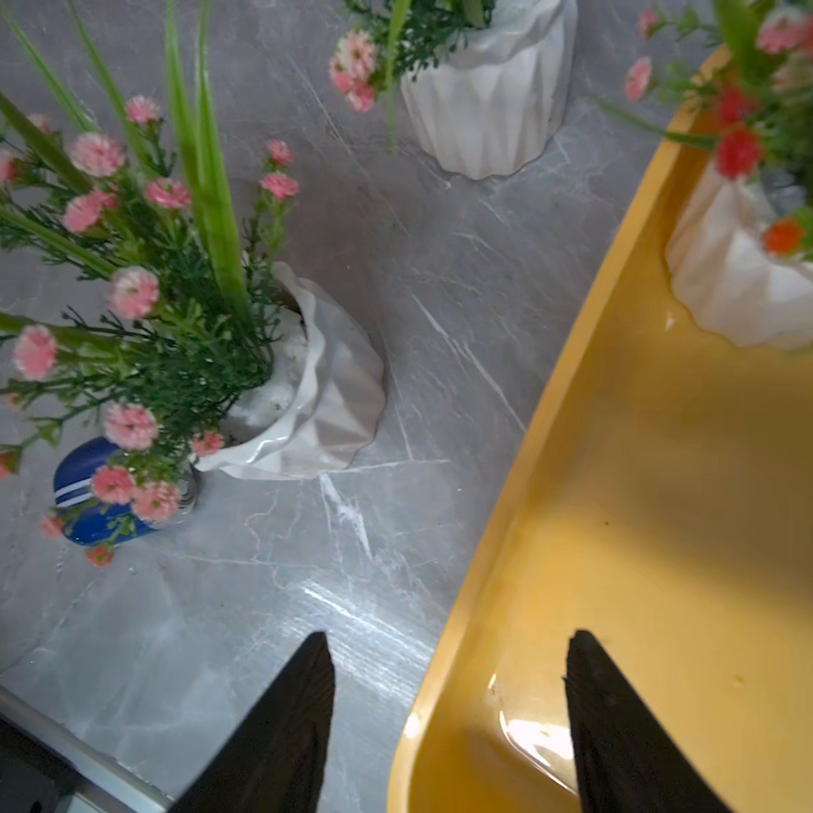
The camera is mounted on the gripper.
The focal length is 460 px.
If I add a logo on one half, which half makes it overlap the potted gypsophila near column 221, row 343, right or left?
left
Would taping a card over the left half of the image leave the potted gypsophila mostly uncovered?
no
